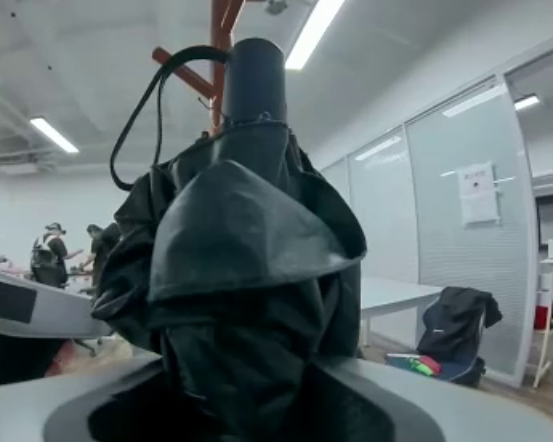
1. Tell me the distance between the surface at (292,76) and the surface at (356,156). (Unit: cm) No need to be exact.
about 156 centimeters
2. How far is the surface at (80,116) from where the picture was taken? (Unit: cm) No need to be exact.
about 348 centimeters
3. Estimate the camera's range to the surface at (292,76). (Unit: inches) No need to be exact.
about 136 inches
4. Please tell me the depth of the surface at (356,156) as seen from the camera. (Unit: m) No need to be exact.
about 3.46 meters
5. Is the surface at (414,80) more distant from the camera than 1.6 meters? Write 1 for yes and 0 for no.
1
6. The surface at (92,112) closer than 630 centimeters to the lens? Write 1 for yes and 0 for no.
1
